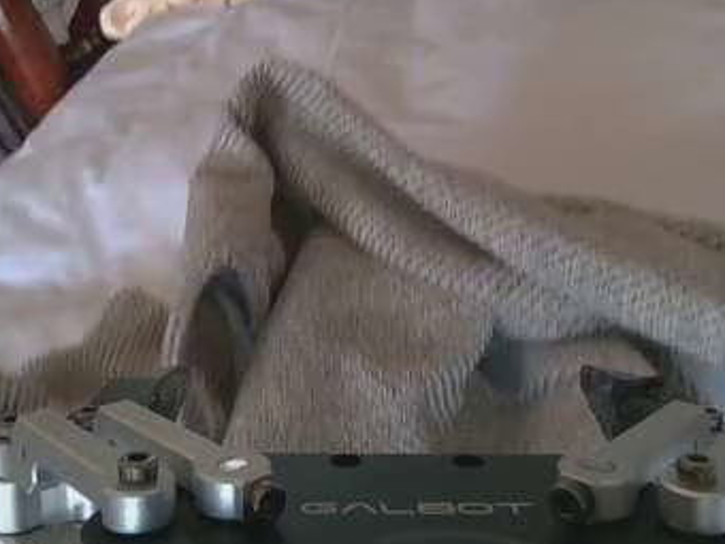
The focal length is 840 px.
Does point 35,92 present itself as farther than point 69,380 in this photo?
Yes

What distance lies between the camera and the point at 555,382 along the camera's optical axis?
338 mm

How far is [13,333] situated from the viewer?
0.625m

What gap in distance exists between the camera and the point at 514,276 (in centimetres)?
35.1

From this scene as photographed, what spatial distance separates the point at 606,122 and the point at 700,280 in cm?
30.5

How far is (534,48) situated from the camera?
2.359ft

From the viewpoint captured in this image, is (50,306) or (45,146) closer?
(50,306)

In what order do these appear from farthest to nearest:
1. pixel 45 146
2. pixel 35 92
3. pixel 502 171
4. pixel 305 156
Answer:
pixel 35 92
pixel 45 146
pixel 502 171
pixel 305 156

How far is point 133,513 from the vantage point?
0.419 ft

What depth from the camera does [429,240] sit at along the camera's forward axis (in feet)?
1.189

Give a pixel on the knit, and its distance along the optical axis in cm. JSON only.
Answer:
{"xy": [376, 203], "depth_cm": 37.4}

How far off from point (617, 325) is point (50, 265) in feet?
1.699

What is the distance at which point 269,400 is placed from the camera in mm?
338

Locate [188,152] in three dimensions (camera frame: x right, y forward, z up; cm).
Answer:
(-16.0, 75.7, 11.0)

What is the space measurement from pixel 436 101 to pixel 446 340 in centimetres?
39.5

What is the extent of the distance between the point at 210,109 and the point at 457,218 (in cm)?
54.1

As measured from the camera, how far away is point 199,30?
3.765 feet

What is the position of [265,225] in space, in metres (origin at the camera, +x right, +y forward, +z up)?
(-0.043, 0.365, 0.021)
